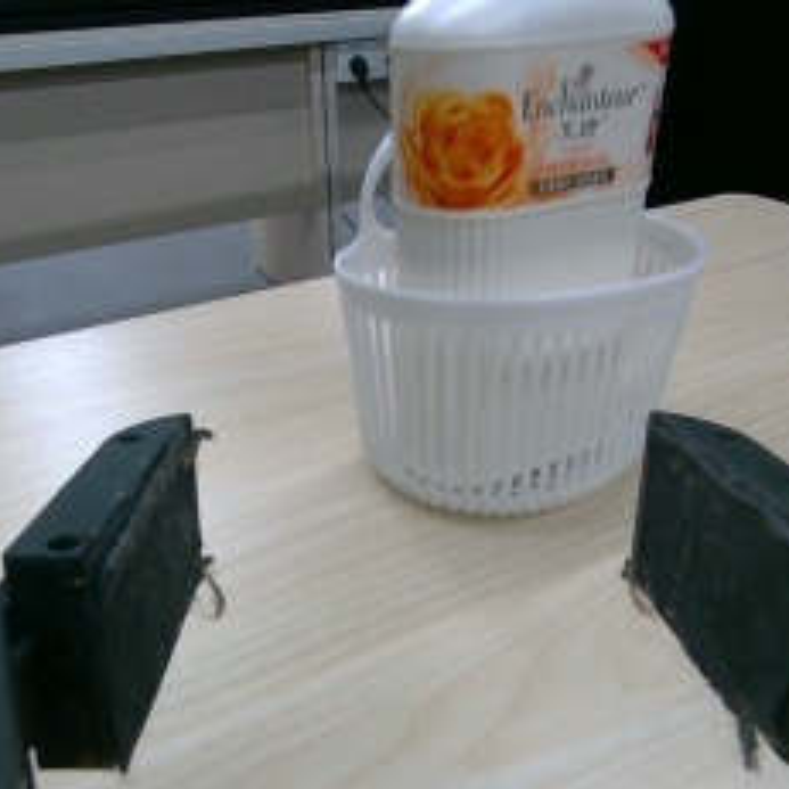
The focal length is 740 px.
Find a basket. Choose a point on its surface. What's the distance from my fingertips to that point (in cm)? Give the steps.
Where the fingertips would meet: at (425, 459), depth: about 11.4 cm
Basket: at (503, 384), depth: about 25.8 cm
Forward = object depth - fingertip depth = 25.8 - 11.4 = 14.4 cm
Right of the fingertips: about 4.0 cm
Down from the fingertips: about -1.7 cm
Straight-line distance = sqrt(forward^2 + right^2 + down^2) = sqrt(14.4^2 + 4.0^2 + (-1.7)^2) = 15.0 cm
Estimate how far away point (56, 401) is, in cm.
39.3
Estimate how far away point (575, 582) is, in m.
0.27
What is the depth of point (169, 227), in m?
1.65
